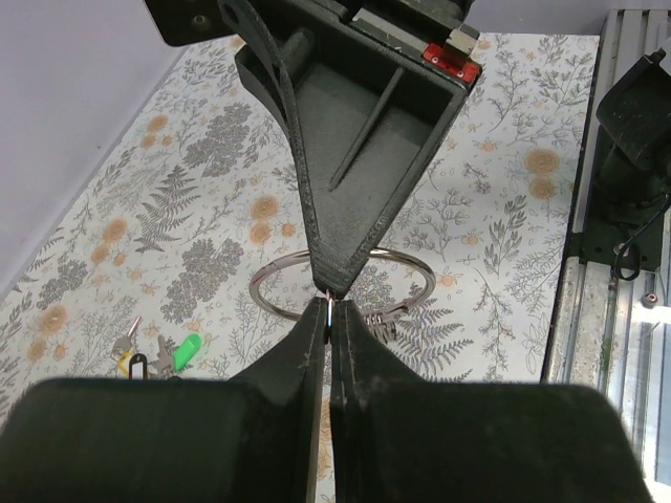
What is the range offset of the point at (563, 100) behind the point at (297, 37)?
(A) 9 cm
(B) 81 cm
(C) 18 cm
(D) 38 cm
(D)
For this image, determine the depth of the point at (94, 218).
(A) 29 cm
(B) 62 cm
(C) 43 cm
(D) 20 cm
(B)
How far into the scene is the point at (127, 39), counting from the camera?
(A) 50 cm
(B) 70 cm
(B)
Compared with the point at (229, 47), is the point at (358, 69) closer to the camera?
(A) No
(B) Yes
(B)
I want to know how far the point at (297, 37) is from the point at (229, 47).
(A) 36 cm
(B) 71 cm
(B)
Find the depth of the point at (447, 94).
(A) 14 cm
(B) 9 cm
(A)
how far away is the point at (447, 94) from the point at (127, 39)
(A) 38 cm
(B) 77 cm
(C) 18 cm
(B)
